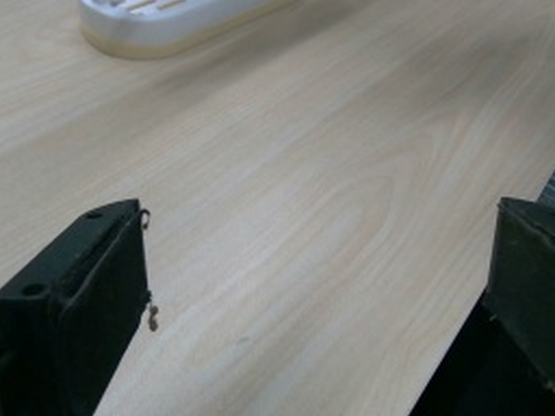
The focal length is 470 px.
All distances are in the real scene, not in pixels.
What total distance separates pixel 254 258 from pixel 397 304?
59 mm

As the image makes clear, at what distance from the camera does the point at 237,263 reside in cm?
18.5

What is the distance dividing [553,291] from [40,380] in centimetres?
7.9

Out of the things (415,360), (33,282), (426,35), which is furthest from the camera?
(426,35)

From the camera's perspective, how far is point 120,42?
24.7 cm

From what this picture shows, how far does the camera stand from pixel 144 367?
0.508ft

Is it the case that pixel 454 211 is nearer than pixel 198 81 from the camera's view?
Yes

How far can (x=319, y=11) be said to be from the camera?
31.9 cm

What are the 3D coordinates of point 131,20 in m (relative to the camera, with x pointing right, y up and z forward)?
(-0.075, 0.096, 0.237)

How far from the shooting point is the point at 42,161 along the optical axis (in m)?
0.20

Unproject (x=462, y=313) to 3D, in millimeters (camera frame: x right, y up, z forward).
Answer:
(74, -42, 187)

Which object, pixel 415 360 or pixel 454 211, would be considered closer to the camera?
pixel 415 360

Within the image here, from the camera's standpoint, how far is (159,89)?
243 mm

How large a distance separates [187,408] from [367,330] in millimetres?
69

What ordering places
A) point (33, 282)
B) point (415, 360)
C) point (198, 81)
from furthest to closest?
1. point (198, 81)
2. point (415, 360)
3. point (33, 282)

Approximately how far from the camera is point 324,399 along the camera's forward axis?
15.7 cm

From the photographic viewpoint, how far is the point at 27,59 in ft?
0.79

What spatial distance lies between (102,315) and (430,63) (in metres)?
0.28

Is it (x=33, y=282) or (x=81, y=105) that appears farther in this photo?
(x=81, y=105)

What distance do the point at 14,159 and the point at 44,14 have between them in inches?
4.63

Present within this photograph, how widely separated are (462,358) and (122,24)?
22.3 centimetres

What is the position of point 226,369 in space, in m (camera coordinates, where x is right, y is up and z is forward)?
(-0.017, -0.054, 0.159)

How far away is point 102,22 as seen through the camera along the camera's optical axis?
241 mm
